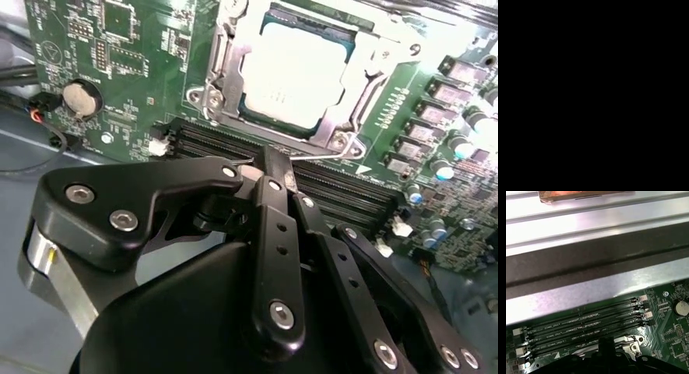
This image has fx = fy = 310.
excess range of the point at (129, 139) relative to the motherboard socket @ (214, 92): 0.035 m.
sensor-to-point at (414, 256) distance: 0.207 m.
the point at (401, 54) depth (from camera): 0.136 m.
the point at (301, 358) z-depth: 0.064 m.
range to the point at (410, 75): 0.143 m.
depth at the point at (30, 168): 0.179 m.
